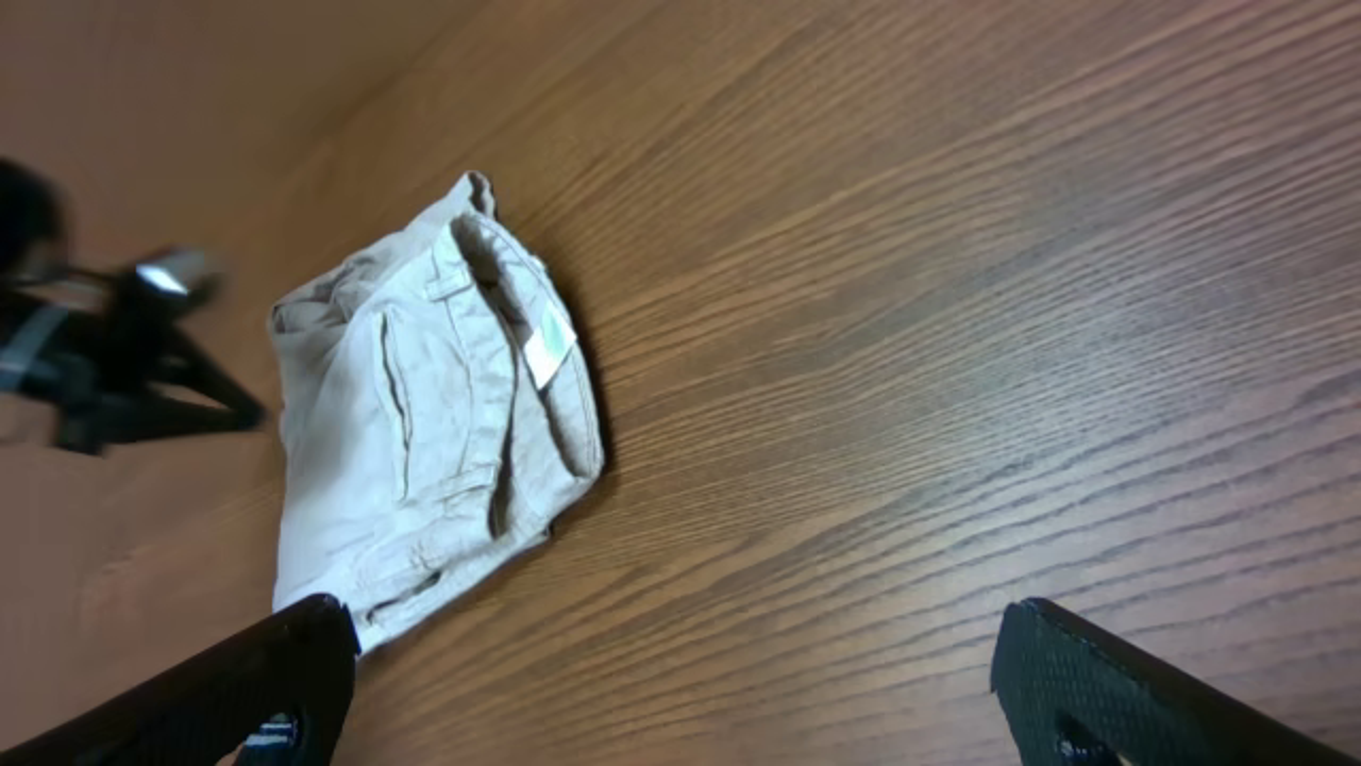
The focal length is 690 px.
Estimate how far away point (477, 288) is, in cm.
47.3
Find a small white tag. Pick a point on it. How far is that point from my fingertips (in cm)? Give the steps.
Where the fingertips would meet: at (672, 633), depth ~ 9.5 cm
Small white tag: at (549, 343), depth ~ 44.8 cm
Forward = object depth - fingertip depth = 44.8 - 9.5 = 35.3 cm
Right of the fingertips ~ -8.1 cm
Down from the fingertips ~ -5.8 cm
Total distance = sqrt(forward**2 + right**2 + down**2) = sqrt(35.3**2 + (-8.1)**2 + (-5.8)**2) = 36.7 cm
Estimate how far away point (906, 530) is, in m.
0.310
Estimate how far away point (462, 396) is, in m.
0.477
